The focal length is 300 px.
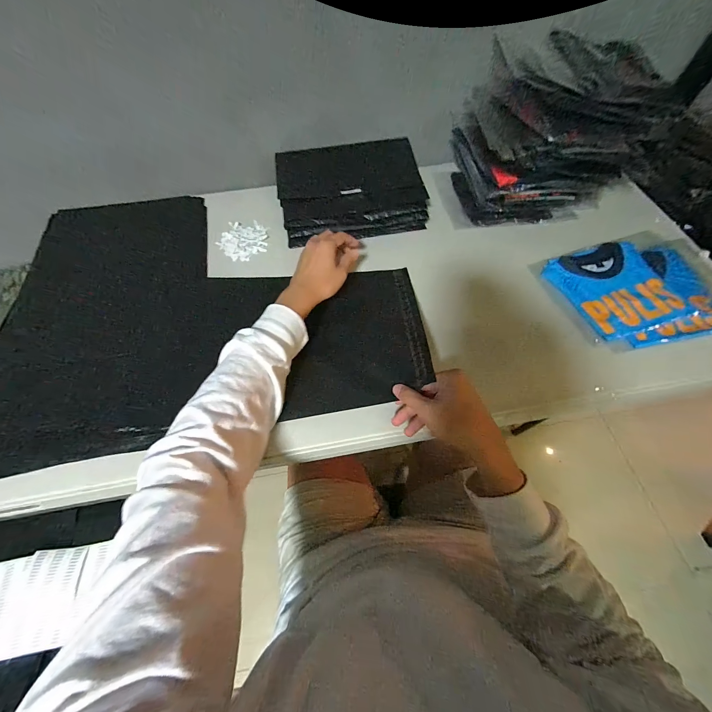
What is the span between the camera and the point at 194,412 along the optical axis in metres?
0.312

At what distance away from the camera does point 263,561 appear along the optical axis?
690 millimetres

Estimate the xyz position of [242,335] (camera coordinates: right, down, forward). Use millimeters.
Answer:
(-142, -25, 376)

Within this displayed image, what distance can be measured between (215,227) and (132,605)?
24.13 inches

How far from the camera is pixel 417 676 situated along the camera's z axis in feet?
0.799

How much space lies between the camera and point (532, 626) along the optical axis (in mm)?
303

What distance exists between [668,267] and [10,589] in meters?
1.505

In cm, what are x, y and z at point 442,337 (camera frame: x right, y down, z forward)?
(17.6, -3.8, 61.4)

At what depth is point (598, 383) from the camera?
470 millimetres

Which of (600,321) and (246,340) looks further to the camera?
(600,321)

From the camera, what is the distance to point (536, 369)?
526 millimetres

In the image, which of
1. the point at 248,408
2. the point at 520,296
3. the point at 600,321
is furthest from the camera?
the point at 520,296

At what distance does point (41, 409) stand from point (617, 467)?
5.402ft

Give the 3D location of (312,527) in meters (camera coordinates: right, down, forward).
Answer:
(-0.074, 0.291, 0.512)

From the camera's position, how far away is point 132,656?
17.8 cm

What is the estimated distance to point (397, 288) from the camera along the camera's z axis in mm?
530

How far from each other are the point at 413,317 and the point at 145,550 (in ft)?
1.314

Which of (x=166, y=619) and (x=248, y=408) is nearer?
(x=166, y=619)

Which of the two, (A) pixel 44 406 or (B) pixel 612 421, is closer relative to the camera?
(A) pixel 44 406

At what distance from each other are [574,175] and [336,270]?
47.5cm

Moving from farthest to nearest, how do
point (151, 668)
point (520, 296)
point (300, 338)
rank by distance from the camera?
1. point (520, 296)
2. point (300, 338)
3. point (151, 668)

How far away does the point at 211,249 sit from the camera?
0.594 meters

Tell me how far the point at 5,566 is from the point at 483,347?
117.9cm
